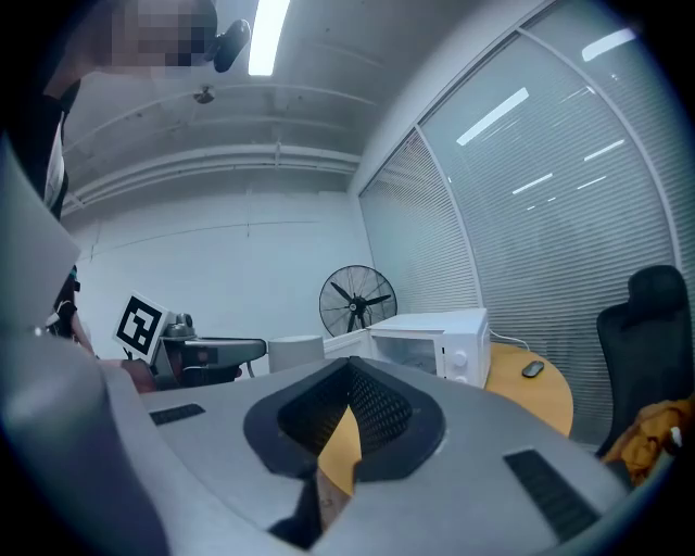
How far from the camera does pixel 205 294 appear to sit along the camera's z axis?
1.413m

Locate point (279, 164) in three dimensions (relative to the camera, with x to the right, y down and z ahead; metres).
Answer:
(-0.774, -1.276, 1.553)

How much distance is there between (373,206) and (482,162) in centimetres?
118.6

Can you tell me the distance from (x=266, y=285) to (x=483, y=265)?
1870 mm

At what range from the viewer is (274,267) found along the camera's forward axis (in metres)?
1.702

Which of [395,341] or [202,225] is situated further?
[202,225]

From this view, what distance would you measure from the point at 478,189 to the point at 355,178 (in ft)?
5.183

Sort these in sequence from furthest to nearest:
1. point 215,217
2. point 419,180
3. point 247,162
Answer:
point 215,217, point 247,162, point 419,180

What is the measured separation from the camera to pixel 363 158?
5.687 ft

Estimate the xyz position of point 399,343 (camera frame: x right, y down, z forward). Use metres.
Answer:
(0.268, 0.349, 0.814)

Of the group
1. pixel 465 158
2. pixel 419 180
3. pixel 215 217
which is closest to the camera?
pixel 465 158

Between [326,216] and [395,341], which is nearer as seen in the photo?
[395,341]

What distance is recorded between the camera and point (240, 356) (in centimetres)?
17.5

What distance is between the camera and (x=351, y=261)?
78.36 inches

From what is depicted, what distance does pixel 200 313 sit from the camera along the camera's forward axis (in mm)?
1360

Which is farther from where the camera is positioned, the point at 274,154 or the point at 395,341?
the point at 274,154

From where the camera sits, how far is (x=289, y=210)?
188.9 centimetres

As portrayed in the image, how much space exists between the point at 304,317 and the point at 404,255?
119.0 centimetres

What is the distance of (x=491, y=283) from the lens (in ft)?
2.513

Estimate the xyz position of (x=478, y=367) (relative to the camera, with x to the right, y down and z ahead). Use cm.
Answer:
(34.7, 24.1, 33.9)

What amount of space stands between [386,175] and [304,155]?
927mm

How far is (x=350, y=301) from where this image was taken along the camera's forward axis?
1547 millimetres

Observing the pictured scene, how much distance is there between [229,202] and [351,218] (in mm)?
1571
